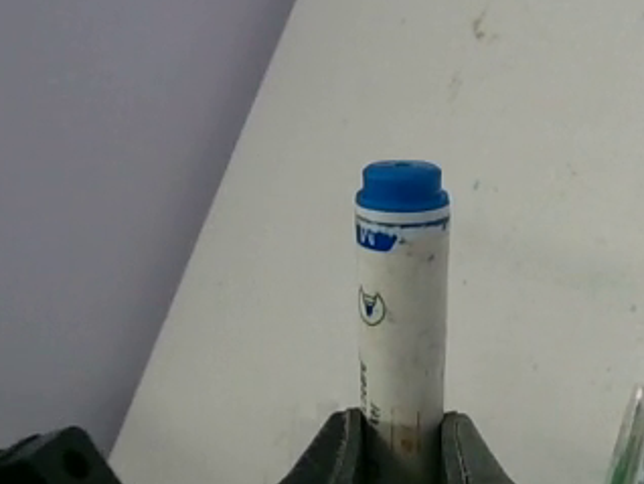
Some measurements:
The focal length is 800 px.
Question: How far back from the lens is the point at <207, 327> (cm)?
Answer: 70.3 centimetres

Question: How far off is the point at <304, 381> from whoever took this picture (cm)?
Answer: 55.5 centimetres

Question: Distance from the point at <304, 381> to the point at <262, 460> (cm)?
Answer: 6.5 centimetres

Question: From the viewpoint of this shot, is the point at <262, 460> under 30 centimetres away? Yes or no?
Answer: no

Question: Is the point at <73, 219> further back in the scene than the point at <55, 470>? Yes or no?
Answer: yes

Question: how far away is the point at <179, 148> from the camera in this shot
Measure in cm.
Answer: 81.0 centimetres

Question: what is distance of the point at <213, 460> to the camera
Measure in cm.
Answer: 61.3 centimetres

